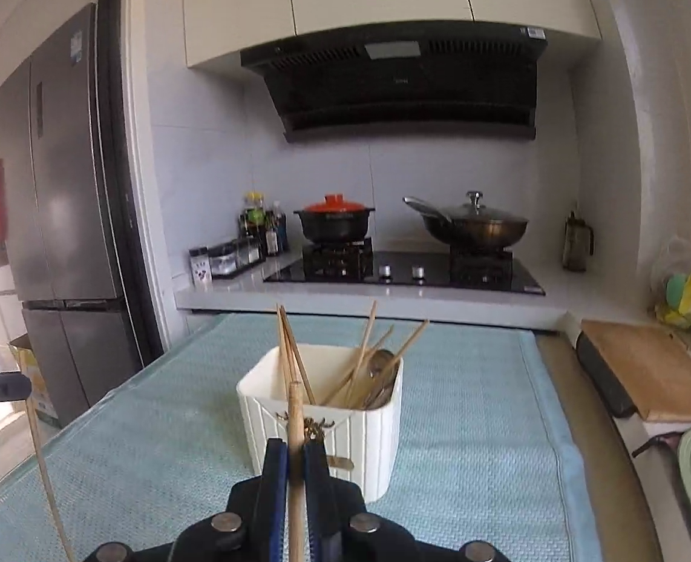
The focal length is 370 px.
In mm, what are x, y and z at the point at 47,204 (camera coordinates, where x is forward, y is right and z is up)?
(999, -1033, 333)

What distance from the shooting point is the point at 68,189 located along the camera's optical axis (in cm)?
94.7

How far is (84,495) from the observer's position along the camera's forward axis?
1.060 feet

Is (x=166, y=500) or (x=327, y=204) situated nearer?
(x=166, y=500)

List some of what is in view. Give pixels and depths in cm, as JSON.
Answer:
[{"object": "fridge", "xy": [63, 234], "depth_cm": 100.5}]

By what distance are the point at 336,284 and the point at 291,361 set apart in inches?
20.89

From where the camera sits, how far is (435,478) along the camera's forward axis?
1.239 ft

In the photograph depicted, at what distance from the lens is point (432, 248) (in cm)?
136.3

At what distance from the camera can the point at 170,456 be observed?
0.416 meters

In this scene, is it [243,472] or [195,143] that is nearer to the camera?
[243,472]

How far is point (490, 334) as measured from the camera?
0.756 metres

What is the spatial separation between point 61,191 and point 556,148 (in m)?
1.707

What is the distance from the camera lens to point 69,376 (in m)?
1.219

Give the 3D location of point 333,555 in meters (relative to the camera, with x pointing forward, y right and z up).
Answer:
(0.062, -0.001, -0.056)

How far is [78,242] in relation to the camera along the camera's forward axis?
3.242ft

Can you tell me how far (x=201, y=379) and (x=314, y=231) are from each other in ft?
2.030

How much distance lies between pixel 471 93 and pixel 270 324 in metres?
0.946
